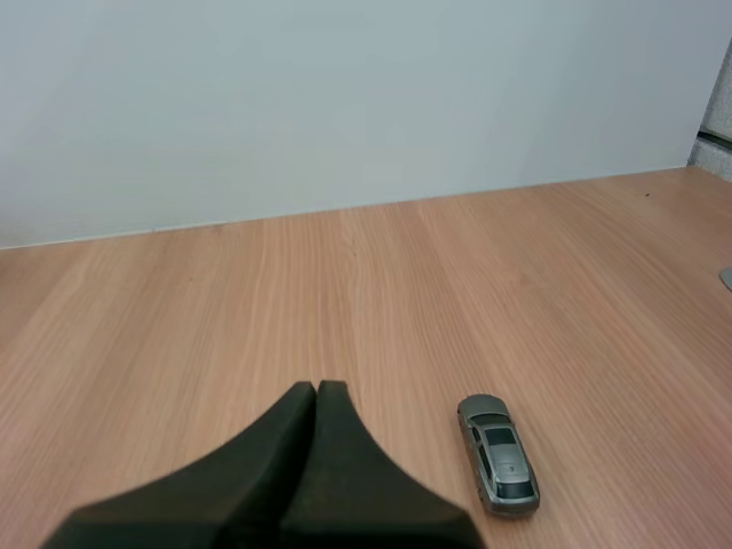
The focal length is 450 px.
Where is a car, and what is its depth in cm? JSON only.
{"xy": [504, 471], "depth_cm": 20.9}
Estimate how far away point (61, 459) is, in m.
0.255
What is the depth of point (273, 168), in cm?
45.4
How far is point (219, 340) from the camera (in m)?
0.330
